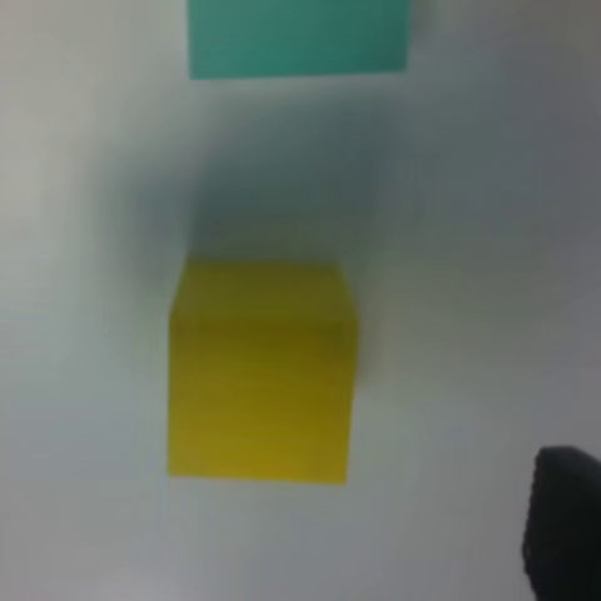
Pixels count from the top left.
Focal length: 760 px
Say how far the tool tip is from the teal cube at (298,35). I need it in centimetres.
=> 8.3 cm
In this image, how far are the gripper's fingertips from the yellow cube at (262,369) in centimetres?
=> 4.5 cm
